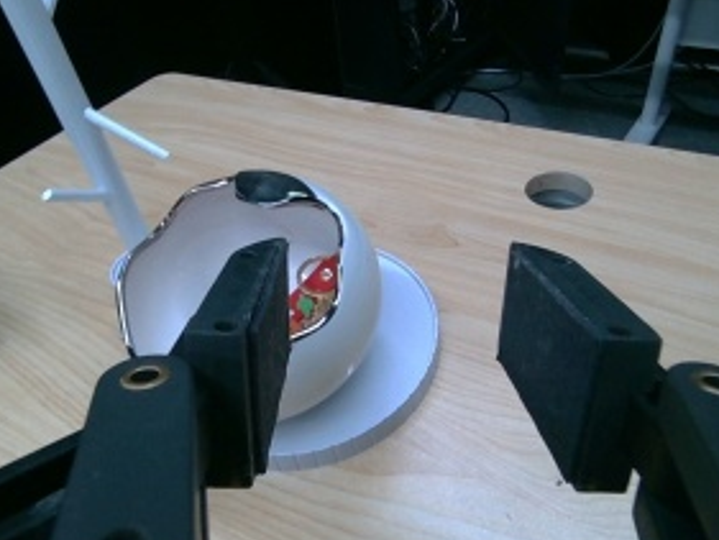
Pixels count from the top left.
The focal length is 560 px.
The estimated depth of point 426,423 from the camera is 30 centimetres.
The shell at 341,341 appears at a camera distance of 25 centimetres.
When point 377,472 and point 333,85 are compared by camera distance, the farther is point 333,85.
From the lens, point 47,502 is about 7 centimetres away.
